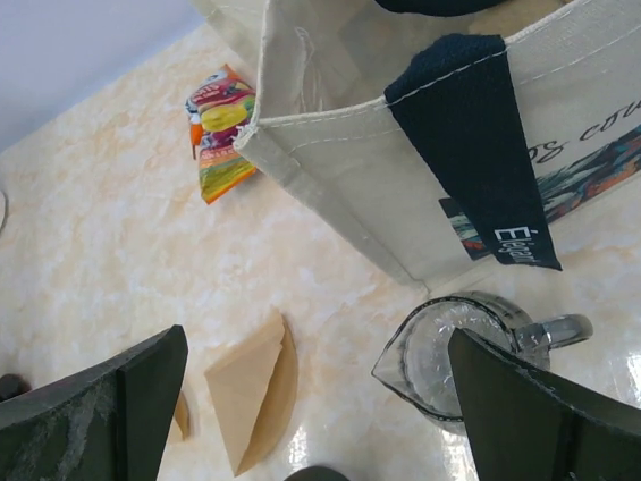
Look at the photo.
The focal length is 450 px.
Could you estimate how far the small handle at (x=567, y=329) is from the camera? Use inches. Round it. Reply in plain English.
Judging by eye, the small handle at (x=567, y=329) is 11 inches from the camera.
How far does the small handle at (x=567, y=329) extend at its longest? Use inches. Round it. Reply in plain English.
From one end to the other, the small handle at (x=567, y=329) is roughly 2 inches.
